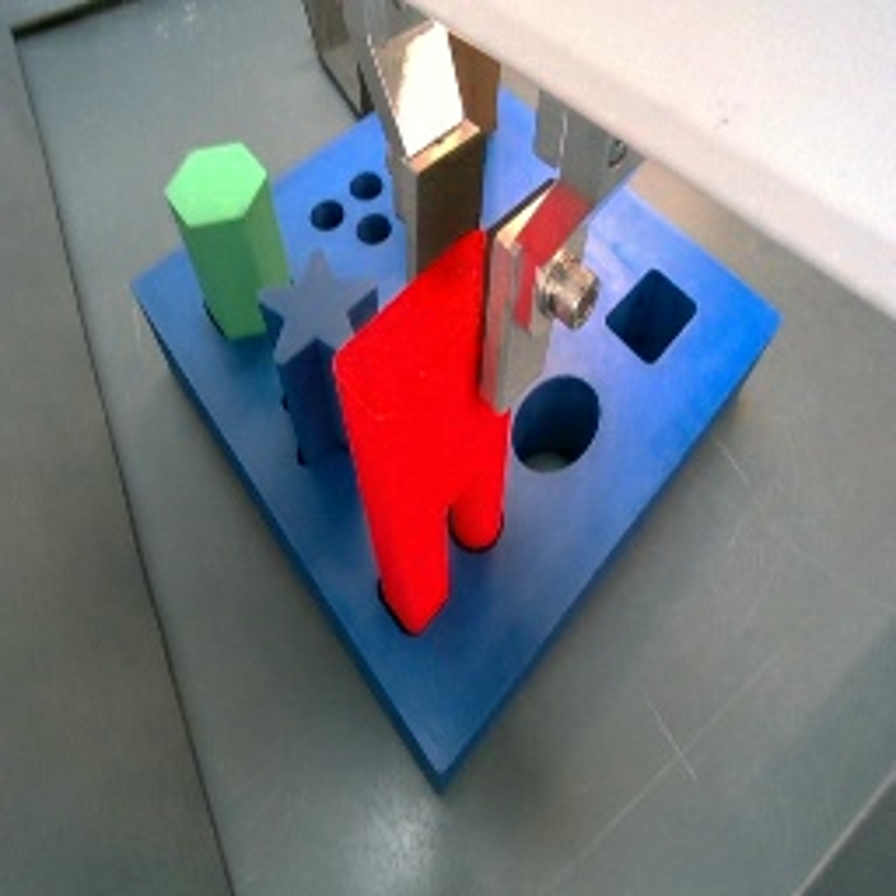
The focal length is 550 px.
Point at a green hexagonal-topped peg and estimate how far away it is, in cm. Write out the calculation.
Location: (222, 204)
Opposite edges: (192, 255), (277, 224)
Apparent span = sqrt((277 - 192)^2 + (255 - 224)^2) = 90 px
True span ≈ 3.7 cm
Distance = focal length * true span / apparent span = 550 * 3.7 / 90 = 22.6 cm
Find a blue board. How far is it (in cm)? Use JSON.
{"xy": [649, 337], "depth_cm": 30.4}
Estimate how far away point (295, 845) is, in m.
0.22
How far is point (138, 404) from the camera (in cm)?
30.1
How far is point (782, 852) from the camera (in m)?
0.22
